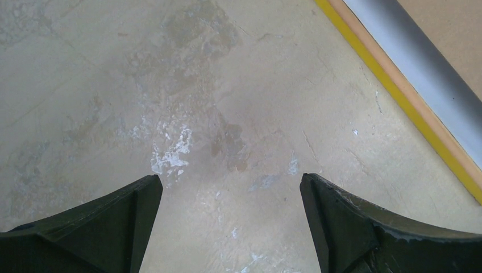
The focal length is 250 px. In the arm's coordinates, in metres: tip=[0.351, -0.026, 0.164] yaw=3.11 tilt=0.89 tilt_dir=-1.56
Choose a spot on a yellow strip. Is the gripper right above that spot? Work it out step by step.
Yellow strip: at (352, 39)
Spot straight below the gripper: (242, 167)
Gap right in the picture ≈ 0.131 m
Gap up in the picture ≈ 0.155 m
Picture right, in the arm's axes = (cos(yaw), sin(yaw)) = (cos(3.11), sin(3.11)) = (-1.000, 0.032)
Picture up, in the arm's axes = (-sin(yaw), cos(yaw)) = (-0.032, -1.000)
Move = gap right × picture right + gap up × picture up = 0.131 × (-1.000, 0.032) + 0.155 × (-0.032, -1.000) = (-0.136, -0.151) m
Goal = tip + move = (0.351, -0.026) + (-0.136, -0.151) = (0.215, -0.177) m
Distance to move = √((-0.136)² + (-0.151)²) = 0.203 m
Lined up (within 0.02 m)? 0.203 ≥ 0.02, so no
